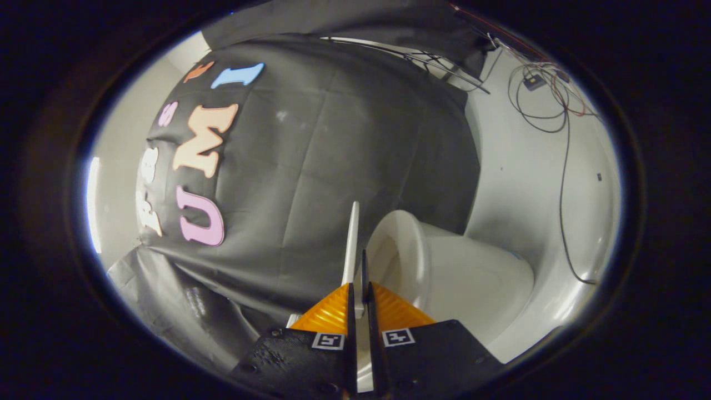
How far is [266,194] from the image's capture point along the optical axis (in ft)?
1.91

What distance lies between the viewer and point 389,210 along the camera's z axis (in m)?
0.61

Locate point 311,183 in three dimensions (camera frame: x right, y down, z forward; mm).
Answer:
(-164, -80, 585)

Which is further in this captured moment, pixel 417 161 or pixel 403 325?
pixel 417 161

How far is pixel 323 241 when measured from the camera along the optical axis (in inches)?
24.44

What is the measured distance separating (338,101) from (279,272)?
0.79 m

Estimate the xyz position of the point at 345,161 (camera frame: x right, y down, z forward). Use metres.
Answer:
(-0.051, -0.161, 0.576)

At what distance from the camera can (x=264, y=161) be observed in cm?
56.1

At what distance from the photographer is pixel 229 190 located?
56.9 centimetres

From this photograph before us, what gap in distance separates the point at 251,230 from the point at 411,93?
2.848 feet

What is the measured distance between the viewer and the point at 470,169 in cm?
59.1

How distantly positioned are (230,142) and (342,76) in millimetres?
524

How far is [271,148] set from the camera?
1.820 feet

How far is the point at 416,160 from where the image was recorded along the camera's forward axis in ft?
1.92

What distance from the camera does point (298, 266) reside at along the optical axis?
63.5 cm

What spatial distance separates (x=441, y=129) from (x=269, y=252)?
2.819ft

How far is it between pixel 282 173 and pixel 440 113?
2.123 ft

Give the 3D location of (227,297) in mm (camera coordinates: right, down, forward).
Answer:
(-615, 497, 526)

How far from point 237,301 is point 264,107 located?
3.105 feet

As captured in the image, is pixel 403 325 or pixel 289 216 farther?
pixel 289 216

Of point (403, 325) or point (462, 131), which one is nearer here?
point (403, 325)
